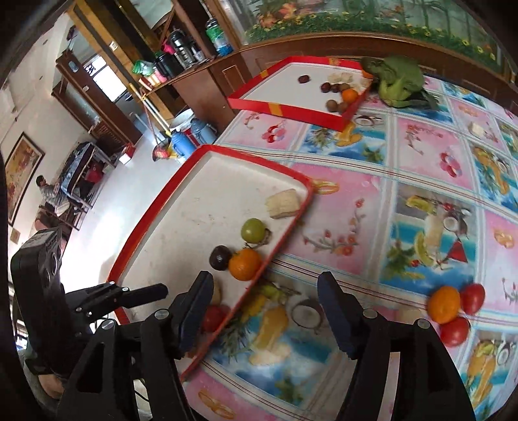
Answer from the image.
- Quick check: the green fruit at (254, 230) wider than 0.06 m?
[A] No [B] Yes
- A
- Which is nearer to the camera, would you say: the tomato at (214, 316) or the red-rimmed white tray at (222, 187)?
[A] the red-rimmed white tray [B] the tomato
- B
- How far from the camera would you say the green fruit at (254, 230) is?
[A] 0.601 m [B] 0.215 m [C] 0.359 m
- B
